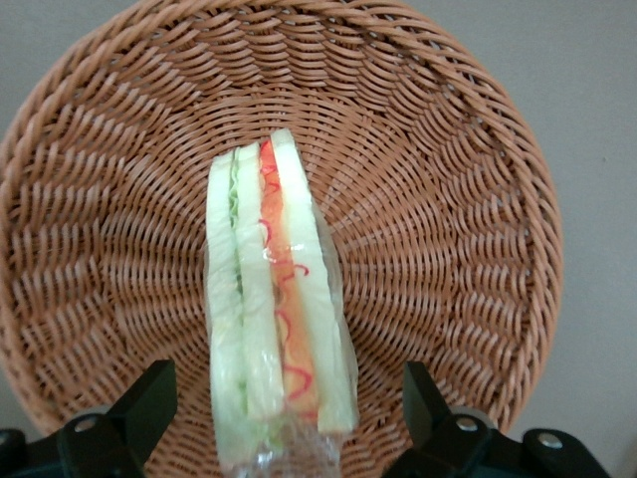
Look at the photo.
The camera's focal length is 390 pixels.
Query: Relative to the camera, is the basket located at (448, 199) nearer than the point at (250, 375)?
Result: no
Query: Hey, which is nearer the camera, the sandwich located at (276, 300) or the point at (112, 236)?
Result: That would be the sandwich located at (276, 300).
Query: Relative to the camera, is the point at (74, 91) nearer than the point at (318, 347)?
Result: no
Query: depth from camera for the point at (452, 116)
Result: Depth: 197 mm.
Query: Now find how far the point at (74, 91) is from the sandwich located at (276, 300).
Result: It comes to 143 mm.
